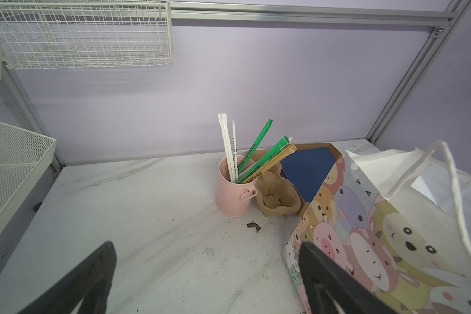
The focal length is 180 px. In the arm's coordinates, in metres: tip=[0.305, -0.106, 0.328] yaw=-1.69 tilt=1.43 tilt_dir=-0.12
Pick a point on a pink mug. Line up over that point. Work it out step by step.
Pink mug: pixel (235, 195)
Going straight down, the gripper lands: below the image
Error right in the image ≈ 0.070 m
Error up in the image ≈ 0.234 m
Image right, in the arm's axes = (cos(yaw), sin(yaw)) = (cos(-1.69), sin(-1.69)) = (-0.119, -0.993)
Image up, in the arm's axes = (-sin(yaw), cos(yaw)) = (0.993, -0.119)
Move = error right · image right + error up · image up = 0.070 · (-0.119, -0.993) + 0.234 · (0.993, -0.119) = (0.224, -0.097) m
Goal = tip + move = (0.305, -0.106) + (0.224, -0.097) = (0.529, -0.203) m
Distance to move = √(0.224² + (-0.097)²) = 0.244 m
Lined up before the move (within 0.02 m)? 0.244 ≥ 0.02, so no
